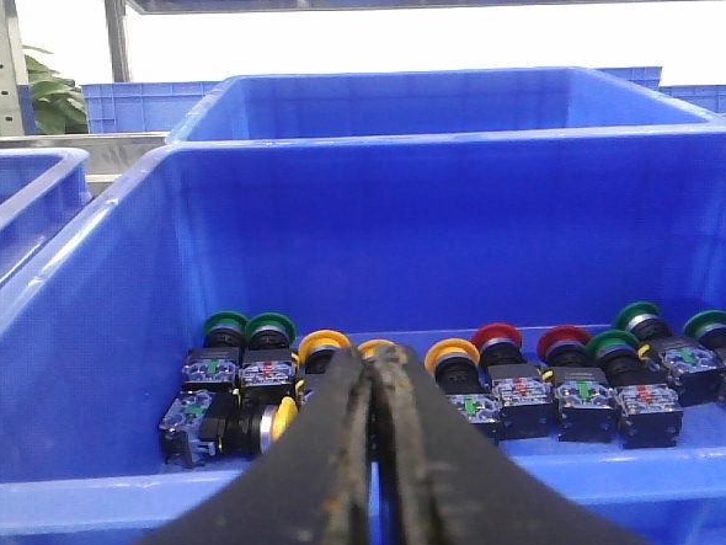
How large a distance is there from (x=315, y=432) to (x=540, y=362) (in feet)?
1.285

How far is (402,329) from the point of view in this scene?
1.590 feet

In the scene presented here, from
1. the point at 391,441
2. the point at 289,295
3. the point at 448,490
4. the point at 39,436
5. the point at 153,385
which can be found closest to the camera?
the point at 448,490

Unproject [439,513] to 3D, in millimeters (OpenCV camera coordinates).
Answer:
(8, 24, 63)

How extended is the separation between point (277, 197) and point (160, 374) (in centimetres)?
14.3

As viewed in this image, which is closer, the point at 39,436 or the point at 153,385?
the point at 39,436

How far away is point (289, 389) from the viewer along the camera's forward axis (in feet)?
1.294

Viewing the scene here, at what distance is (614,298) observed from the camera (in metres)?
0.479

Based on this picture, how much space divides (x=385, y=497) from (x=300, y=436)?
21mm

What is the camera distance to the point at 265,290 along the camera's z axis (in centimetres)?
46.4

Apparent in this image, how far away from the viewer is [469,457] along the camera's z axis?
7.5 centimetres

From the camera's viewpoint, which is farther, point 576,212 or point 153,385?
point 576,212

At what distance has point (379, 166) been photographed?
42.2 centimetres

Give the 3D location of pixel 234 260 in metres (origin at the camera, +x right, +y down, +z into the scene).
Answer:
(-0.096, -0.009, 0.451)

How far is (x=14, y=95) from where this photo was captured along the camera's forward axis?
119.5 centimetres

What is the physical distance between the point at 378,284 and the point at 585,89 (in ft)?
1.299

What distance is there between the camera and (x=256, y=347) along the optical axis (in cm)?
42.9

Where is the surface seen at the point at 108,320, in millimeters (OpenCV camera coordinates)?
(-125, 23, 301)

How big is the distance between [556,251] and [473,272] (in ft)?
0.213

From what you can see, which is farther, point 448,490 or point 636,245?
point 636,245

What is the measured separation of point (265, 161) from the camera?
418 mm

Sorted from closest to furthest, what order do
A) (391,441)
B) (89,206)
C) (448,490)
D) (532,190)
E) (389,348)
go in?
(448,490) → (391,441) → (389,348) → (89,206) → (532,190)

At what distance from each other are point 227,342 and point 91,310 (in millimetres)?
155
